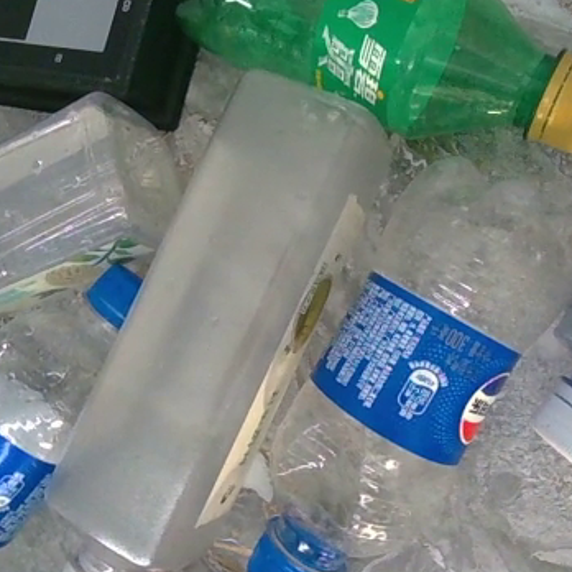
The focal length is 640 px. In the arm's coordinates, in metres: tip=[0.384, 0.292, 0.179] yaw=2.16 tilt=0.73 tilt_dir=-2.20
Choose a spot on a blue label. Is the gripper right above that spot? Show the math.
Blue label: at (408, 370)
Spot straight below the gripper: (411, 447)
Gap right in the image ≈ 0.001 m
Gap up in the image ≈ 0.022 m
Image right, in the arm's axes = (cos(yaw), sin(yaw)) = (cos(2.16), sin(2.16)) = (-0.556, 0.831)
Image up, in the arm's axes = (-sin(yaw), cos(yaw)) = (-0.831, -0.556)
Move = gap right · image right + gap up · image up = 0.001 · (-0.556, 0.831) + 0.022 · (-0.831, -0.556) = (-0.019, -0.011) m
New position = tip + move = (0.384, 0.292) + (-0.019, -0.011) = (0.365, 0.281) m
Length of the move = √((-0.019)² + (-0.011)²) = 0.022 m
Lined up (within 0.02 m)? 0.022 ≥ 0.02, so no
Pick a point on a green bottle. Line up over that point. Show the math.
Green bottle: at (390, 28)
Spot straight below the gripper: (411, 447)
Gap right in the image ≈ 0.002 m
Gap up in the image ≈ 0.130 m
Image right, in the arm's axes = (cos(yaw), sin(yaw)) = (cos(2.16), sin(2.16)) = (-0.556, 0.831)
Image up, in the arm's axes = (-sin(yaw), cos(yaw)) = (-0.831, -0.556)
Move = gap right · image right + gap up · image up = 0.002 · (-0.556, 0.831) + 0.130 · (-0.831, -0.556) = (-0.109, -0.071) m
New position = tip + move = (0.384, 0.292) + (-0.109, -0.071) = (0.275, 0.221) m
Length of the move = √((-0.109)² + (-0.071)²) = 0.130 m
Lined up before the move (within 0.02 m)? 0.130 ≥ 0.02, so no
